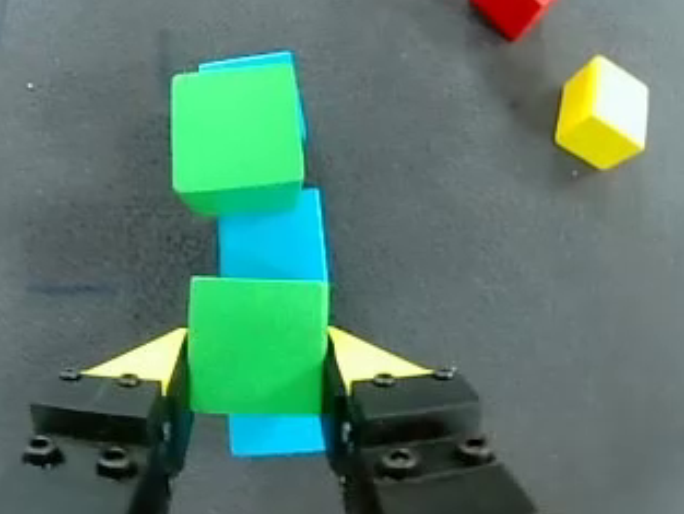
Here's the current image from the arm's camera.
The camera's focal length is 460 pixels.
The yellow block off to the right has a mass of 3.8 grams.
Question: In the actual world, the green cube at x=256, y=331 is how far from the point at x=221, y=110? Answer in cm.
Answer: That's roughly 5.1 centimeters.

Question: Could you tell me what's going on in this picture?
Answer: A black gripper with yellow parts holds a green block above blue ones, with another green block nearby and a yellow and a red block off to the right on a dark surface.

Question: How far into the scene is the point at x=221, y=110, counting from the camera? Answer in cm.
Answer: Close to 10.0 centimeters.

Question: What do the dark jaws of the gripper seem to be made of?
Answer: Probably black plastic

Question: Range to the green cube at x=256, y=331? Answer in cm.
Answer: Roughly 10.1 centimeters from the viewpoint.

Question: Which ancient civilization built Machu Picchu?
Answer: The Inca

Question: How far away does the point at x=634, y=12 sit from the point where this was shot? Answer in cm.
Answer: 20.0 centimeters.

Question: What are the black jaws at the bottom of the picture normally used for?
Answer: Gripping and moving objects

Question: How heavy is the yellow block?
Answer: 3.8 grams

